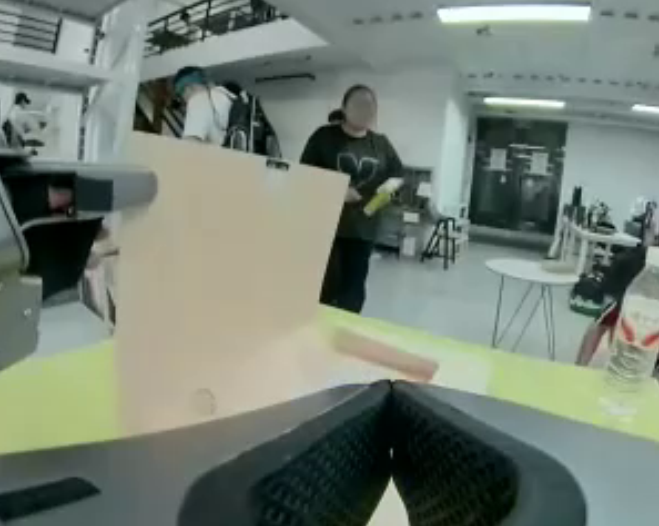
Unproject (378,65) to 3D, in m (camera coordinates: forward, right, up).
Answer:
(4.283, 0.626, 2.842)

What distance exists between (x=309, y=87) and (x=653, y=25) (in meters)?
4.728

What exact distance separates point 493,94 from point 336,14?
9.285 feet

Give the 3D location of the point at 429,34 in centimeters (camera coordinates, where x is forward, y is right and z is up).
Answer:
(330.0, 110.8, 272.1)

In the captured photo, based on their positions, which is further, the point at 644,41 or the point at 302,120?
the point at 302,120

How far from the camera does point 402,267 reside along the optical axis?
13.616 ft

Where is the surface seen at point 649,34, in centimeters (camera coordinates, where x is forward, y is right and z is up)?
(187.8, 306.2, 221.1)

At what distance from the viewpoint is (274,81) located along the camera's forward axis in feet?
17.323

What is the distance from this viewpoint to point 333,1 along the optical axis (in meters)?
2.897

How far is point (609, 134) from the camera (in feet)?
12.784

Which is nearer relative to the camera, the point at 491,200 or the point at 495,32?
the point at 495,32

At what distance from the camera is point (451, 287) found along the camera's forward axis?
3.534 m

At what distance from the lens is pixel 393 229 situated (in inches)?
185.73

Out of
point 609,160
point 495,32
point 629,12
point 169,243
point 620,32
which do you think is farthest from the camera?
point 609,160

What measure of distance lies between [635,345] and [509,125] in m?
5.474

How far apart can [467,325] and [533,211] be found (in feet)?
10.482

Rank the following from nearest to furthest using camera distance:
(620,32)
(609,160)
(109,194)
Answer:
(109,194) < (620,32) < (609,160)

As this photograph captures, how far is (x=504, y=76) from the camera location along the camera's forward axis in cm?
406.7

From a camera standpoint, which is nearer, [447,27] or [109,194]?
[109,194]

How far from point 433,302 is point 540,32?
3145 millimetres

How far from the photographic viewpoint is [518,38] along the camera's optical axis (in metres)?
2.879

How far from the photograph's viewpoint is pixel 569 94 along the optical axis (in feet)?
12.224

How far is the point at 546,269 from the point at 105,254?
2093 mm
